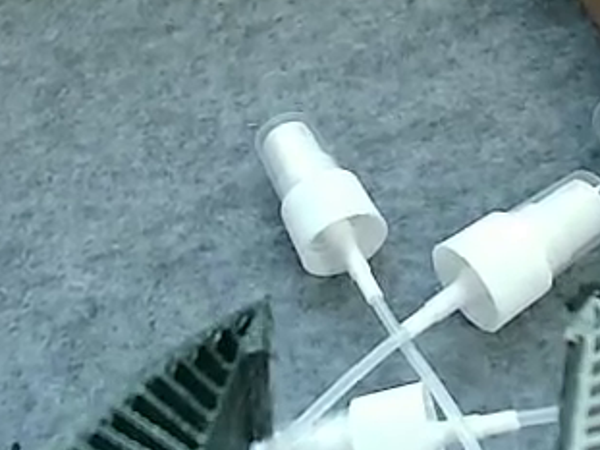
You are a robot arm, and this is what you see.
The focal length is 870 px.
Input: In this image, which is closer: the point at column 365, row 391 or the point at column 444, row 37?
Output: the point at column 365, row 391
Input: In this image, which is closer: the point at column 562, row 219 or the point at column 33, row 93?
Output: the point at column 562, row 219
Input: The point at column 546, row 306 to the point at column 543, row 369, how far (mm)?
Output: roughly 16 mm
Input: How far away from the viewer does the point at column 290, row 364 sit (mm)?
Output: roughly 214 mm
Input: Find the depth of the point at column 546, row 306. In mm, please.
Output: roughly 206 mm
Input: distance camera the point at column 543, row 369
In mm, please.
Output: roughly 199 mm
